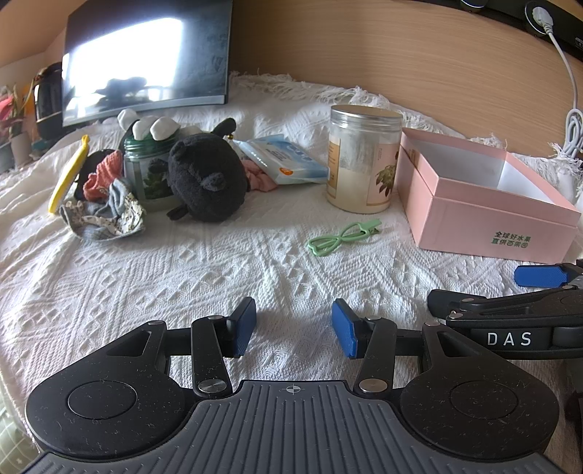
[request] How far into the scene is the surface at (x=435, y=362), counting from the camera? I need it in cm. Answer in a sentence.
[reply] It's roughly 6.6 cm from the lens.
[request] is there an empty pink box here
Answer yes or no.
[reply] yes
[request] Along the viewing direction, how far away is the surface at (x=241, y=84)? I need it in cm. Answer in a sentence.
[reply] Its depth is about 43.4 cm.
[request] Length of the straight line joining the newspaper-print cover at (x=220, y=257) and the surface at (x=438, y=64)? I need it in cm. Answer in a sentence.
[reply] I don't see any newspaper-print cover in this image.
